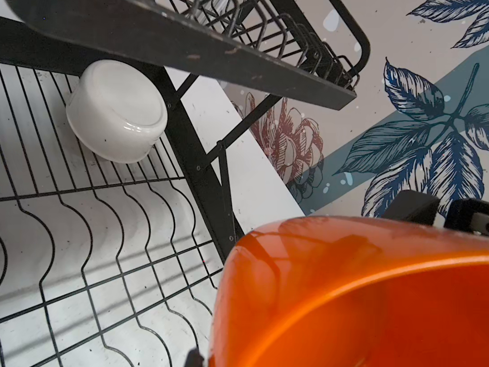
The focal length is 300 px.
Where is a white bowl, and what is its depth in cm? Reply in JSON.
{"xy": [117, 110], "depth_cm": 31.2}
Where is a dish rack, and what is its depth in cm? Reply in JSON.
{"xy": [34, 326], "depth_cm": 23.7}
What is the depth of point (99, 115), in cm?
30.2
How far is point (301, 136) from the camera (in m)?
0.673
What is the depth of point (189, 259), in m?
0.357
